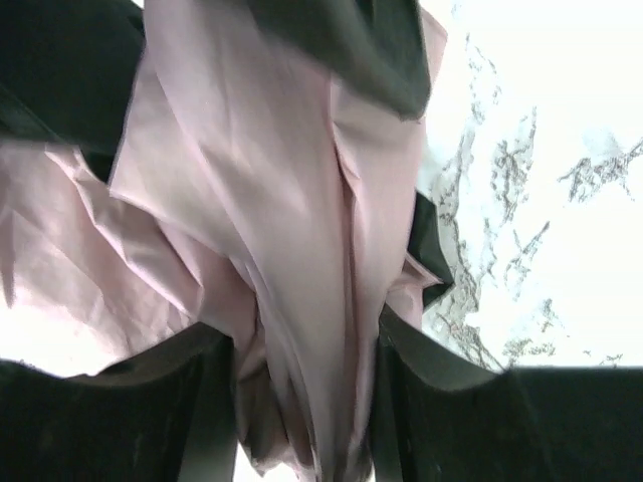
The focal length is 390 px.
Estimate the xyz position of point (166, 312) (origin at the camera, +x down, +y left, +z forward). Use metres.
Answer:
(0.020, 0.047, 0.118)

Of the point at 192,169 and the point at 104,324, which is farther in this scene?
the point at 104,324

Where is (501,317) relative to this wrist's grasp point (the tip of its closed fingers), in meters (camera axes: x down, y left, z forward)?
(0.009, -0.075, 0.001)

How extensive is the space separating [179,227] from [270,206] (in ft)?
0.068

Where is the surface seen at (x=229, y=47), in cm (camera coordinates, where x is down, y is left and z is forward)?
(-3.8, 1.8, 7.4)

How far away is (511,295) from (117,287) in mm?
138

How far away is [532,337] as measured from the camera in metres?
0.147

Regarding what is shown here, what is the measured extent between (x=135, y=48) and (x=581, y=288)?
0.168 metres

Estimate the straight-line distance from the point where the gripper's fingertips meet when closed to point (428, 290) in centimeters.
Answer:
4.6

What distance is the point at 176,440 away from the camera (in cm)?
6.1

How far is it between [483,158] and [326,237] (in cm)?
9.3

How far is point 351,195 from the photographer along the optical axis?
9.6 cm

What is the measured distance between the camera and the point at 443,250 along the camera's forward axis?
15.6 centimetres

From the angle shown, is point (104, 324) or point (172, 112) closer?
point (172, 112)

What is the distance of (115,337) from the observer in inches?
4.66

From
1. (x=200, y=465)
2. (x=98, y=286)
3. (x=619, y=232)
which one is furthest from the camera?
(x=619, y=232)

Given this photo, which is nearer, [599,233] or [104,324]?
[104,324]

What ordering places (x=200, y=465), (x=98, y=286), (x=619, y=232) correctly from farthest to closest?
(x=619, y=232) > (x=98, y=286) > (x=200, y=465)

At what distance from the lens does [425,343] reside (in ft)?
0.295

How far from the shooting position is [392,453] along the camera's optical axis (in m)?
0.064

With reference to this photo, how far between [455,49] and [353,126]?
9.4 centimetres

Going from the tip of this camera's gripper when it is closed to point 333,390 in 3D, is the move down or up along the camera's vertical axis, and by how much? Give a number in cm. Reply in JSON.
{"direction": "down", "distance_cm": 1.8}

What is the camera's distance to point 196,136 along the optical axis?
3.13 inches

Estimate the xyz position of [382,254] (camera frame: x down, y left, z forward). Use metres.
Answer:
(0.002, -0.015, 0.100)

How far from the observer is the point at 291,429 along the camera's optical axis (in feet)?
0.339

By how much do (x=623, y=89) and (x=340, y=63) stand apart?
0.136 m

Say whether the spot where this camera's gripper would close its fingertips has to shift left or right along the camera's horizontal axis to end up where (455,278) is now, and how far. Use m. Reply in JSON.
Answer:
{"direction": "right", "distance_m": 0.058}
